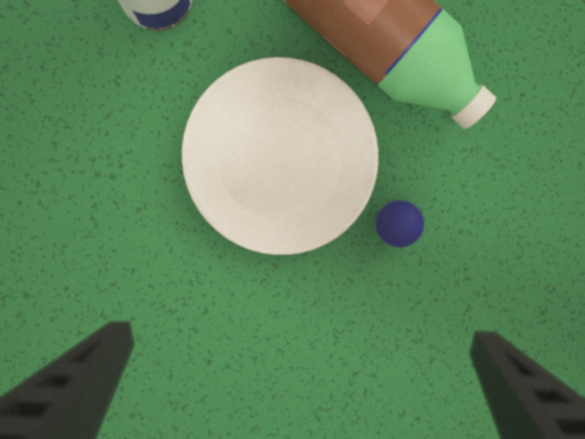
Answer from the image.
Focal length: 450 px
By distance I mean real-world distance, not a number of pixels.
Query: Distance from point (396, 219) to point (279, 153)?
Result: roughly 10.1 cm
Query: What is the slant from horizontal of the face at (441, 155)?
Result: roughly 0 deg
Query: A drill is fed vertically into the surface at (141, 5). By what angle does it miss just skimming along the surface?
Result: roughly 0 deg
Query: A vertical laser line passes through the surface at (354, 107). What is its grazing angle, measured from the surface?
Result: roughly 62 deg
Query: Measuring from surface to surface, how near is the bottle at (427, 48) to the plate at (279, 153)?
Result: roughly 1.4 cm
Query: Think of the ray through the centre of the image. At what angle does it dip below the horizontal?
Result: roughly 84 deg
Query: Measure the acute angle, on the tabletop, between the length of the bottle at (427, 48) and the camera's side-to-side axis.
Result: roughly 40 deg
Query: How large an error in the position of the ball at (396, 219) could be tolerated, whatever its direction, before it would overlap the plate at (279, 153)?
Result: roughly 1.1 cm
